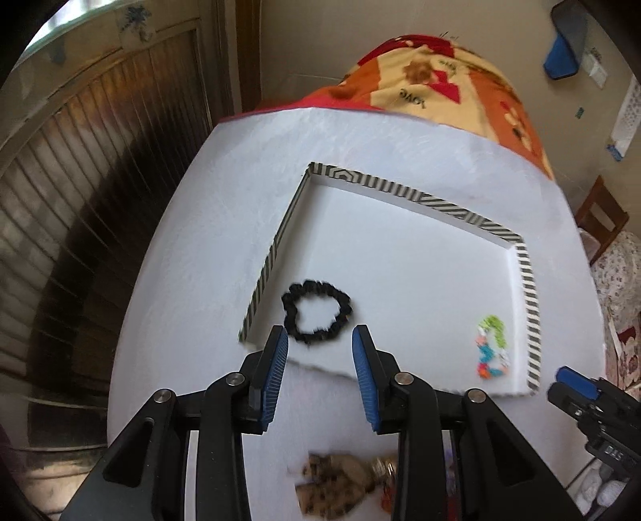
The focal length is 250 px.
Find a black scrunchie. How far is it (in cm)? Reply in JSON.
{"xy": [297, 291], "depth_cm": 23.4}
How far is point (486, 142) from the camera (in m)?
0.326
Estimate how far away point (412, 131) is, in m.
0.327
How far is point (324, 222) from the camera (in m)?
0.285
